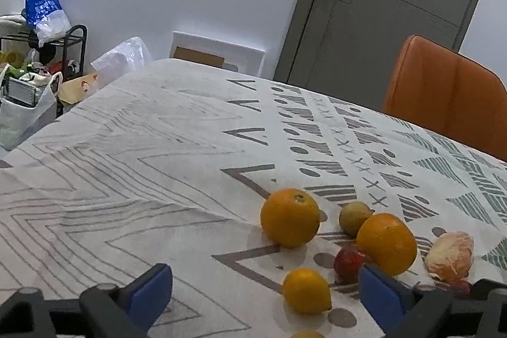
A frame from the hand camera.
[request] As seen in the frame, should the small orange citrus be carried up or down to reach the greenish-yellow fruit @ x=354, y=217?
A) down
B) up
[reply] B
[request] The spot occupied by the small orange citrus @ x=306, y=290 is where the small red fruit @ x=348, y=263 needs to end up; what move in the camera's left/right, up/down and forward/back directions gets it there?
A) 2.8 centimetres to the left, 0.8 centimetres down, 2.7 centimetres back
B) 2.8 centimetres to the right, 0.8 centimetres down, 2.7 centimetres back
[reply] A
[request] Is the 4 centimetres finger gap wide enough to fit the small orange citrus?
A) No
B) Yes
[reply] B
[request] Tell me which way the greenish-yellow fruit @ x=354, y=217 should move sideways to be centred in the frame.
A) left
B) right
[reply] A
